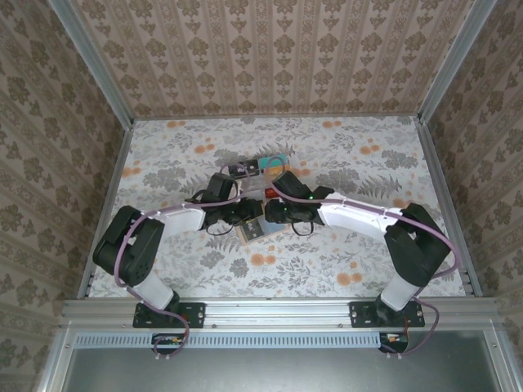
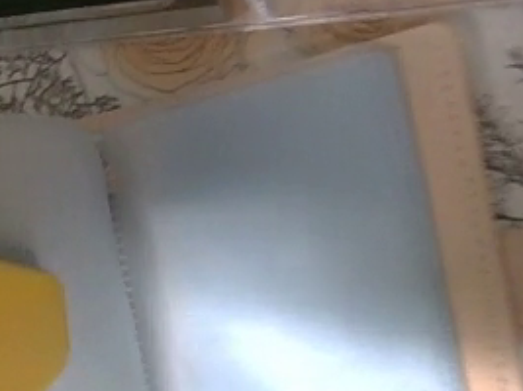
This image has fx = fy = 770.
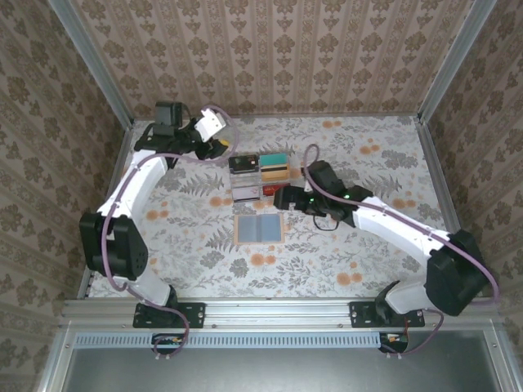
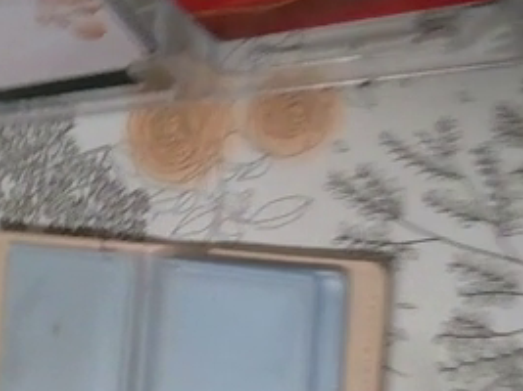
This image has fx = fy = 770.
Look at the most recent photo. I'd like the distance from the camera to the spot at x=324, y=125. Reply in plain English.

It's about 0.236 m away.

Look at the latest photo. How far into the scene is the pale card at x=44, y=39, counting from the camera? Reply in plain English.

Maybe 0.242 m.

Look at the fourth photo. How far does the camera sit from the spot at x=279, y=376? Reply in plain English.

0.227 m, roughly.

